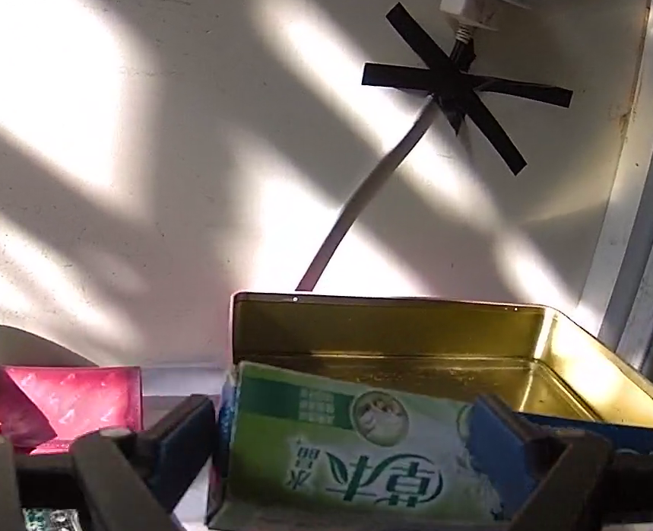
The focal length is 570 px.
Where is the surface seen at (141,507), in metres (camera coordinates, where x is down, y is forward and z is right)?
(0.035, 0.075, -0.027)

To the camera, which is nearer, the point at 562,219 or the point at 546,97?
the point at 546,97

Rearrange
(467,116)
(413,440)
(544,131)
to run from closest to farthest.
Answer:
(413,440)
(467,116)
(544,131)

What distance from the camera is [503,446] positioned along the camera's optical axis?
0.410 feet

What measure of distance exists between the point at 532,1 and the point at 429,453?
1.291 ft

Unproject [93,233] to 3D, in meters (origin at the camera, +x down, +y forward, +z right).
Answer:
(-0.025, 0.405, -0.176)

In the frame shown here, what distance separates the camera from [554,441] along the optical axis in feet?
0.360

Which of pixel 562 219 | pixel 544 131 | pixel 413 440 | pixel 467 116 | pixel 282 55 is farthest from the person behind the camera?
pixel 562 219

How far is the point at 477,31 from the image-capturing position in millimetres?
460

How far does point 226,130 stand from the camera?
41.6 cm

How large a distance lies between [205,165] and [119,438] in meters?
0.339

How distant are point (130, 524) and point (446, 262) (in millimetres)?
496

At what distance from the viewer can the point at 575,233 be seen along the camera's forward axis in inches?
23.64

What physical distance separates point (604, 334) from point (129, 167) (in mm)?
553

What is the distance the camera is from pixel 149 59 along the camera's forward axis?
0.374 metres

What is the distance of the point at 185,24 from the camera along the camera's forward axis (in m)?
0.374

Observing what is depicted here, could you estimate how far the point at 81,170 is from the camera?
0.385 metres

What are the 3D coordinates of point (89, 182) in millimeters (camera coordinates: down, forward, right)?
(-62, 390, -175)

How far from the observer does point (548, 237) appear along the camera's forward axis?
58.5 centimetres

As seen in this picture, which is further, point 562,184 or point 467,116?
point 562,184

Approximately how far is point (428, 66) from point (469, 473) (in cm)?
38.8

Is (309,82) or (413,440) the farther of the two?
(309,82)

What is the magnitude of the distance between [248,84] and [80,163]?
13.8cm
